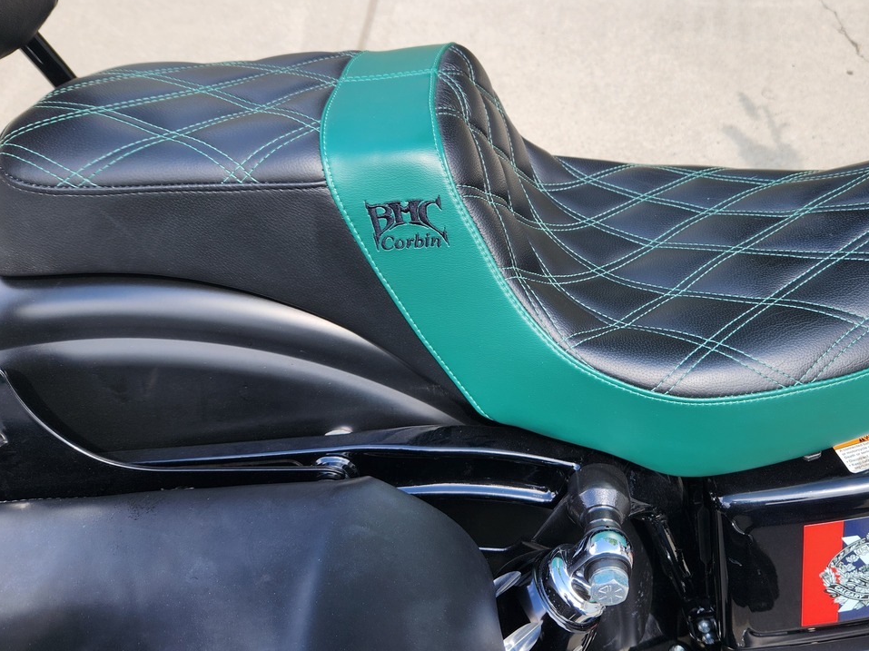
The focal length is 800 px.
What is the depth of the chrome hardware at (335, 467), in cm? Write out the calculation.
Opposite edges: (313, 465), (356, 469)
Real span ≈ 2.5 cm
Span in pixels = √((356 - 313)² + (469 - 465)²) = 43 px
Depth = focal length · real span / span in pixels = 800 · 2.5 / 43 = 46.5 cm
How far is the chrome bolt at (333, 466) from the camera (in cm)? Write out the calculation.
Opposite edges: (314, 465), (355, 466)
Real span ≈ 2.4 cm
Span in pixels = √((355 - 314)² + (466 - 465)²) = 41 px
Depth = focal length · real span / span in pixels = 800 · 2.4 / 41 = 46.8 cm
